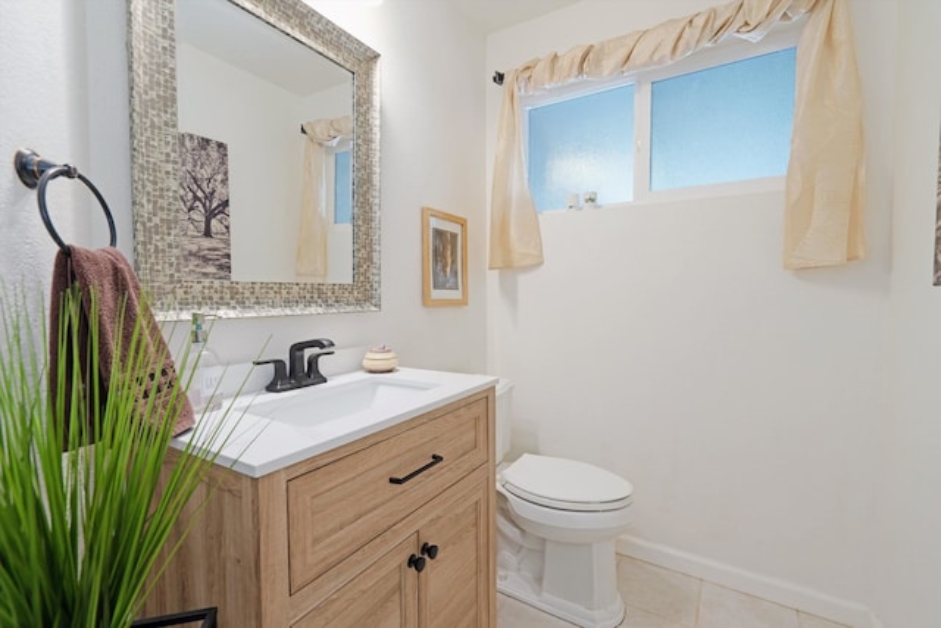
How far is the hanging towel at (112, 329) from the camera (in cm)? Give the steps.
Edge pixels: (93, 248), (93, 432)
Real size ≈ 30.5 cm
Size in pixels = 432 − 248 = 184 px
Focal length ≈ 430 px
Depth = focal length × real size ÷ size in pixels = 430 × 30.5 ÷ 184 = 71.3 cm
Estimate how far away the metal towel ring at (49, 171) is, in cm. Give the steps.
Edge pixels: (14, 153), (116, 246)
Real size ≈ 24.3 cm
Size in pixels = √((116 − 14)² + (246 − 153)²) = 138 px
Depth = focal length × real size ÷ size in pixels = 430 × 24.3 ÷ 138 = 75.7 cm
